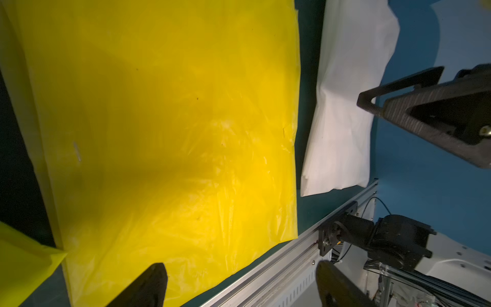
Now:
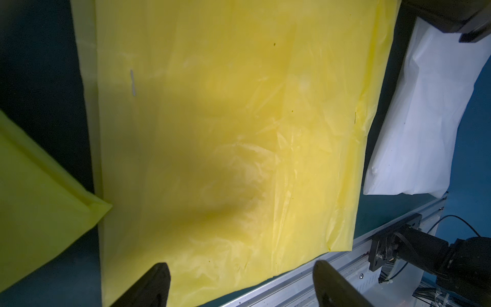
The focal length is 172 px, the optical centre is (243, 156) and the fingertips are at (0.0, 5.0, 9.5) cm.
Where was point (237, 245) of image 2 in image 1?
[192, 258]
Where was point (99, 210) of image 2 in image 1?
[56, 258]
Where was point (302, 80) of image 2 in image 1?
[227, 119]
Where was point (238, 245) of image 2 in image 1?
[193, 258]
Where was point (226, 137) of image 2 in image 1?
[166, 177]
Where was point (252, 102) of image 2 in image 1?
[185, 145]
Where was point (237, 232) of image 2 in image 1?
[190, 248]
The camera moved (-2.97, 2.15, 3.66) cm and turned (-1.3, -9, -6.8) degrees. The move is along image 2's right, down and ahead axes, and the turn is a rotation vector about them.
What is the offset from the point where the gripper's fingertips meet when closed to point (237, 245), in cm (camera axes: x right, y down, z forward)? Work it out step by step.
Same point in image 1: (192, 258)
Lens distortion: small
Corrected for the turn = (192, 258) rotated by (1.3, 9, 6.8) degrees = (210, 244)
Parallax in x = 210 - 237 = -27 px
Pixels from centre = 210 - 243 = -33 px
Depth = (focal length * move right - pixels from centre * move ahead) / parallax = (172 * (-2.97) - (-33) * 3.66) / (-27) = (-510.84 - (-120.78)) / (-27) = -390.06 / (-27) = 14.4 cm
Right of the camera ≈ -0.5 cm
Down from the camera ≈ 7.0 cm
From the fingertips = (right, down, depth) - fingertips = (-0.5, 7.0, 14.4) - (0.0, 5.0, 9.5) = (-0.5, 2.0, 4.9) cm
Between the fingers? no
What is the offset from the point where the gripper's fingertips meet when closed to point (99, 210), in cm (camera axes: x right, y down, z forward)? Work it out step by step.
Same point in image 1: (56, 258)
Lens distortion: small, but non-square pixels can throw off triangulation
Estimated depth ≈ 9.1 cm
Right of the camera ≈ -7.7 cm
Down from the camera ≈ 2.7 cm
From the fingertips = (right, down, depth) - fingertips = (-7.7, 2.7, 9.1) - (0.0, 5.0, 9.5) = (-7.7, -2.3, -0.4) cm
Between the fingers? no
